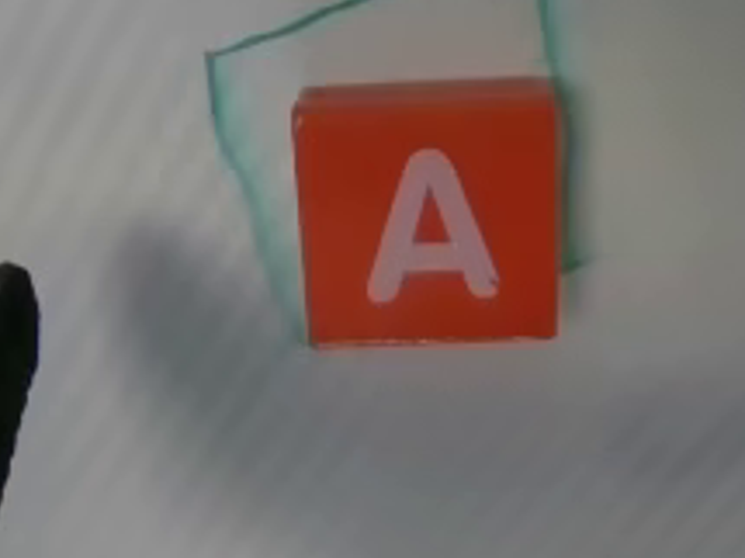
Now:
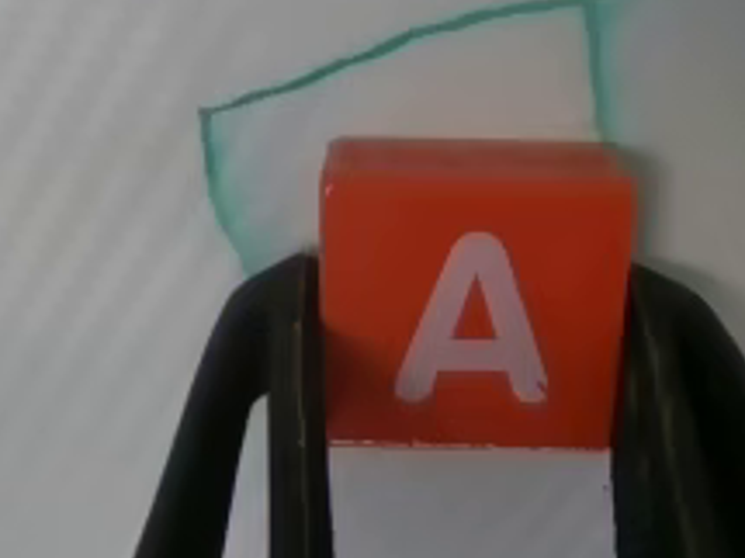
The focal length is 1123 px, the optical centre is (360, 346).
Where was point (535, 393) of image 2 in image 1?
[488, 288]
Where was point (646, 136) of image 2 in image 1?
[585, 70]
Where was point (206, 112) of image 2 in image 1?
[210, 55]
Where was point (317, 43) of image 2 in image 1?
out of view
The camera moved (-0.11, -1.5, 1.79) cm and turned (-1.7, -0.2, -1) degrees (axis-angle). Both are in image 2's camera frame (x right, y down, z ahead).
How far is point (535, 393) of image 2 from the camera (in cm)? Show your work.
In image 1: (488, 288)
Lens distortion: small
Corrected for the turn = (488, 288) rotated by (1.7, 0.2, 1) degrees = (494, 257)
Parallax in y = 257 − 393 = -136 px
Pixels from centre = 257 − 346 = -89 px
Depth = (focal length × move down − pixels from centre × move ahead) / parallax = (1123 × (-1.5) − (-89) × 1.79) / (-136) = (-1684.5 − (-159.31)) / (-136) = -1525.19 / (-136) = 11.2 cm
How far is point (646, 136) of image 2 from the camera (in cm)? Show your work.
In image 1: (585, 70)
Lens distortion: small
Corrected for the turn = (585, 70) rotated by (1.7, 0.2, 1) degrees = (596, 38)
Parallax in y = 38 − 136 = -98 px
Pixels from centre = 38 − 346 = -308 px
Depth = (focal length × move down − pixels from centre × move ahead) / parallax = (1123 × (-1.5) − (-308) × 1.79) / (-98) = (-1684.5 − (-551.32)) / (-98) = -1133.18 / (-98) = 11.6 cm
